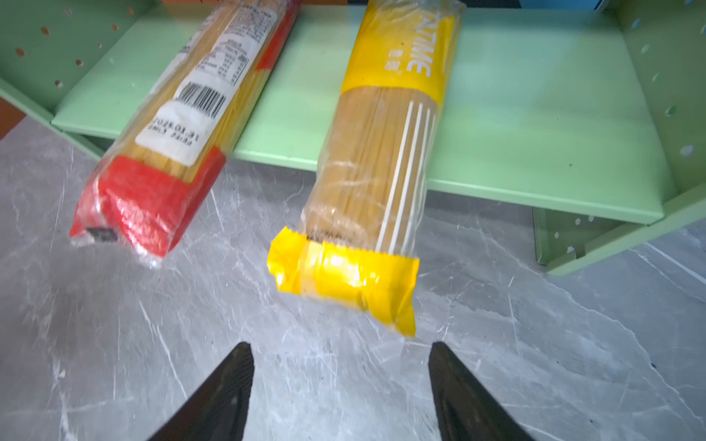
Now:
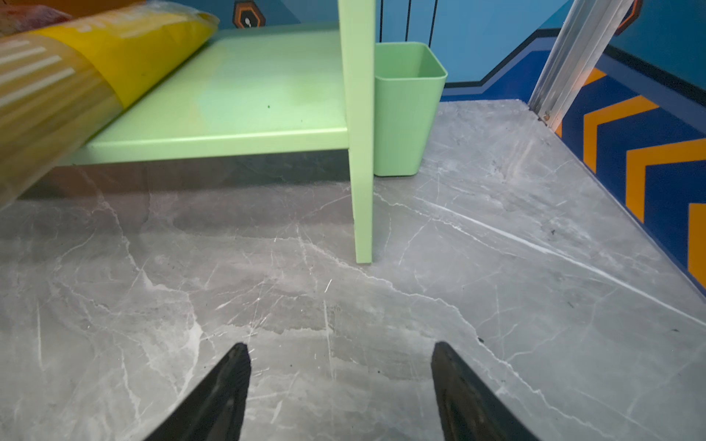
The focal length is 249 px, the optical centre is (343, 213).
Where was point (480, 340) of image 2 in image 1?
[653, 365]
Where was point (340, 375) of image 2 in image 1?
[525, 355]
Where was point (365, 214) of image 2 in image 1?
[601, 256]
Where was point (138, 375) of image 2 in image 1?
hidden
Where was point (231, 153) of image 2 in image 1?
[537, 206]
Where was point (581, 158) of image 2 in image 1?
out of view
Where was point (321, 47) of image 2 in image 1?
[593, 68]
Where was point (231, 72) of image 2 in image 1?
[505, 97]
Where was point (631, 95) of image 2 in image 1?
out of view
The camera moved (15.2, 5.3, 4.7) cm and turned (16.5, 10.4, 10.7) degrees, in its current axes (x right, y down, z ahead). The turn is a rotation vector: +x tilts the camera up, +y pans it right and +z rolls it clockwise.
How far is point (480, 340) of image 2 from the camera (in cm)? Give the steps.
In image 1: (653, 365)
Lens distortion: small, but non-square pixels can throw off triangulation
Estimated depth ≈ 17.3 cm
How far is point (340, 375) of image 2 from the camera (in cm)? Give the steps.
In image 1: (525, 355)
Lens distortion: small, but non-square pixels can throw off triangulation
Estimated depth ≈ 16.5 cm
